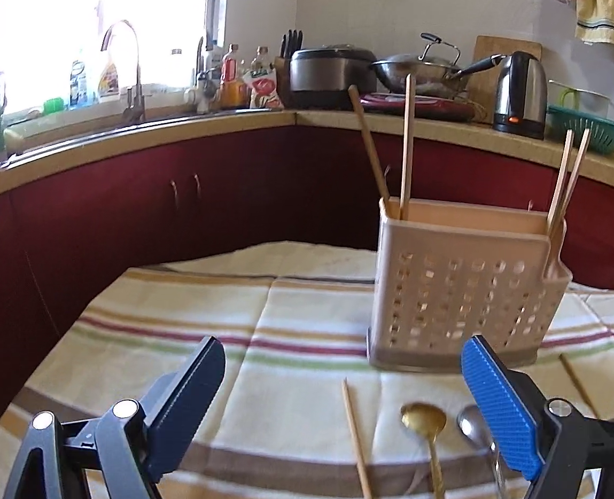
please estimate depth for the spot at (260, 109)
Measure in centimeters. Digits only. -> 101.1
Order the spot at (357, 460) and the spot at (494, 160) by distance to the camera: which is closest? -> spot at (357, 460)
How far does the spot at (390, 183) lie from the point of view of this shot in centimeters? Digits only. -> 78.8
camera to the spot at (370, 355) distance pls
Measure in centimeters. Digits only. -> 29.0
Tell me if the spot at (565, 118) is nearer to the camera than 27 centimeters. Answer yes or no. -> No.
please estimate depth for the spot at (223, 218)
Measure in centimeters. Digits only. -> 83.4
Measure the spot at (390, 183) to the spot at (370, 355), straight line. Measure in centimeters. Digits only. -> 58.2
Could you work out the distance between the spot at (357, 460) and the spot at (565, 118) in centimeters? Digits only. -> 95.6
